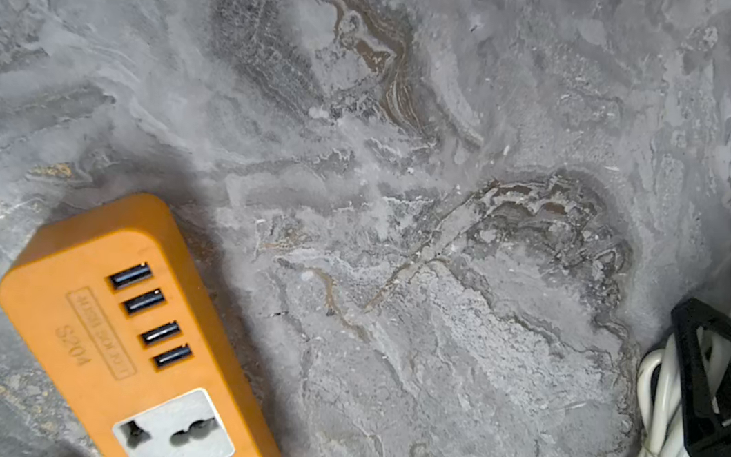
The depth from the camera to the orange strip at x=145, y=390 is 158mm.
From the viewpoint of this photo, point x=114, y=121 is 154mm away.
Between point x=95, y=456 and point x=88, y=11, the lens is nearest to point x=88, y=11.
